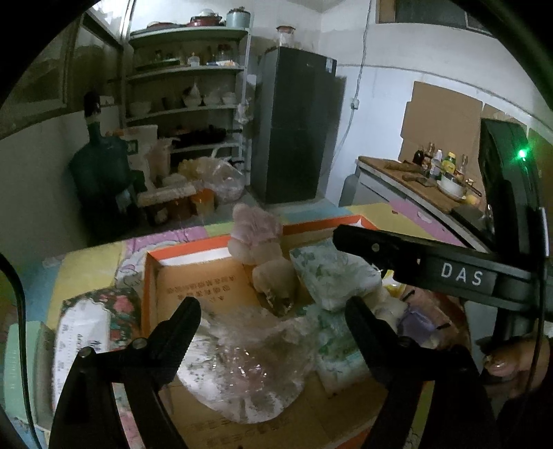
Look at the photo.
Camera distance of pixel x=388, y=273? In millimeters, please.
approx. 205 millimeters

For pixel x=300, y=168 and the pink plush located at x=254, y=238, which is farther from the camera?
pixel x=300, y=168

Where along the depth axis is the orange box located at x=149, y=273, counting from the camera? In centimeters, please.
approx. 19.0 centimeters

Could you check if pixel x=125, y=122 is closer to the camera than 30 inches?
no

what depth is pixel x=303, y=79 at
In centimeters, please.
approx. 134.7 centimeters

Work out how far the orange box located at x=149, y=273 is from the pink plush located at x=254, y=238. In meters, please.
approx. 0.117 meters

